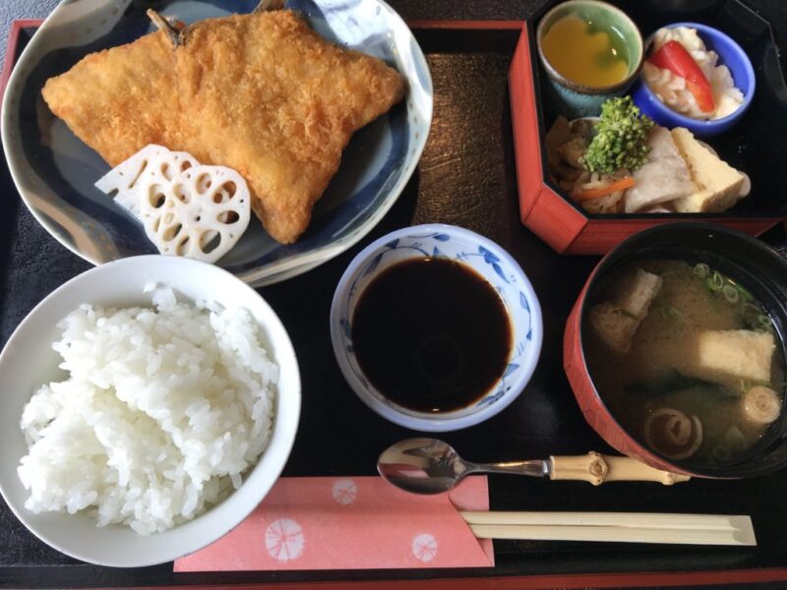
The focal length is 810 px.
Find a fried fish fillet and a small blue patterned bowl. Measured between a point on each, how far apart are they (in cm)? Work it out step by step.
Fried fish fillet: pixel (234, 104), depth ≈ 34.8 cm
Small blue patterned bowl: pixel (482, 265), depth ≈ 33.7 cm
Difference in the image plane ≈ 12.6 cm
Depth difference = 34.8 - 33.7 = 1.1 cm
Total distance = √(difference in the image plane² + depth difference²) = √(12.6² + 1.1²) = 12.6 cm
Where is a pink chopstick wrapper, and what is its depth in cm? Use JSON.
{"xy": [351, 529], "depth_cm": 31.1}
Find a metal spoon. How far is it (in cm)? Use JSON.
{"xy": [451, 468], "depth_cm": 31.9}
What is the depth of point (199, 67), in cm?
35.1
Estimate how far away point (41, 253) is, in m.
0.359
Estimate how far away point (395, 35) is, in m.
0.365
